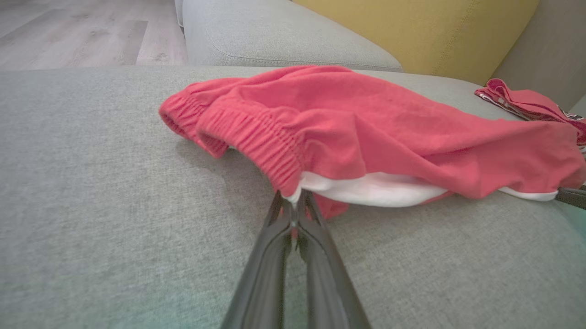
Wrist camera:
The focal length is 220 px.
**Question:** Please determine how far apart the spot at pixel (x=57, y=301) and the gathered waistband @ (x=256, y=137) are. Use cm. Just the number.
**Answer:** 9.7

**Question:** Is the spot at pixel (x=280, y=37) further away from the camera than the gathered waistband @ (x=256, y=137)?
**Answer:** Yes

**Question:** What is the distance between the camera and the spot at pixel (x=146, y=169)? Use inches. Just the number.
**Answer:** 5.1

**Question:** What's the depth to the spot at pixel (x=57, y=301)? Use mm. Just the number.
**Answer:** 78

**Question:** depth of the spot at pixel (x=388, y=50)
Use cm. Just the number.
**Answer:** 73.8

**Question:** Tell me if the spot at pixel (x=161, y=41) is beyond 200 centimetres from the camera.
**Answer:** No

